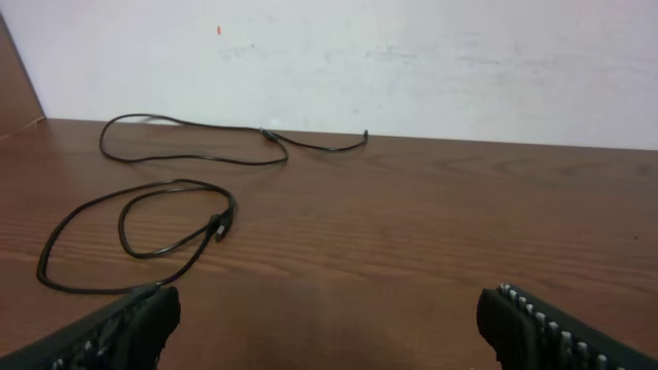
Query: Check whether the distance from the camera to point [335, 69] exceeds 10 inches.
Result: yes
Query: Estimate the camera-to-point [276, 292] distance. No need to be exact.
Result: about 12 inches
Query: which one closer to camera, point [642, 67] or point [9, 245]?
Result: point [9, 245]
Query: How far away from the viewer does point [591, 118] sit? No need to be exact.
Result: about 23 inches
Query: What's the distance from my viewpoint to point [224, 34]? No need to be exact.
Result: about 21 inches
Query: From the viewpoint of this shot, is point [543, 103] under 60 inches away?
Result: yes
